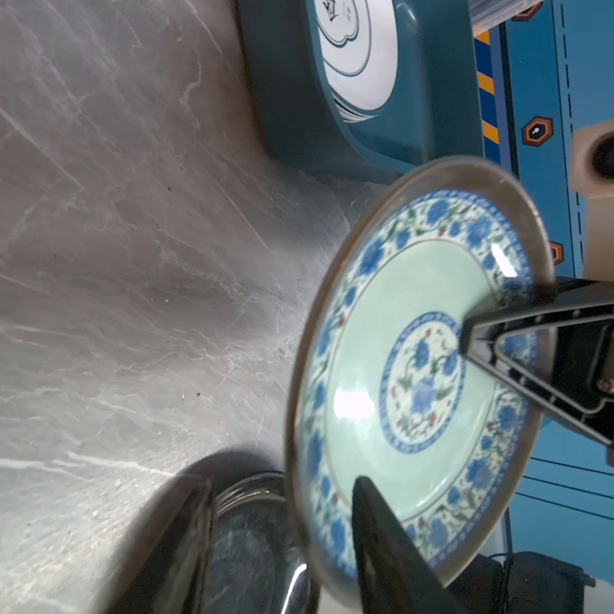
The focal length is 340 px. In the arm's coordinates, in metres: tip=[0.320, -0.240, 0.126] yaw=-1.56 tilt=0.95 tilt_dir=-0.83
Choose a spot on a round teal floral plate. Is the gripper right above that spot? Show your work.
Round teal floral plate: pixel (400, 414)
Spot straight below the gripper: (281, 500)
Offset right in the picture ~ 0.062 m
Offset up in the picture ~ 0.013 m
Picture right, in the arm's axes = (cos(yaw), sin(yaw)) = (cos(-1.56), sin(-1.56)) = (0.011, -1.000)
Picture up, in the arm's axes = (-sin(yaw), cos(yaw)) = (1.000, 0.011)
Move = offset right * picture right + offset up * picture up = 0.062 * (0.011, -1.000) + 0.013 * (1.000, 0.011) = (0.014, -0.062) m
New position = tip + move = (0.320, -0.240) + (0.014, -0.062) = (0.334, -0.302) m
Length of the move = sqrt(0.014**2 + (-0.062)**2) = 0.064 m
Lined up (within 0.02 m)? 0.064 >= 0.02, so no
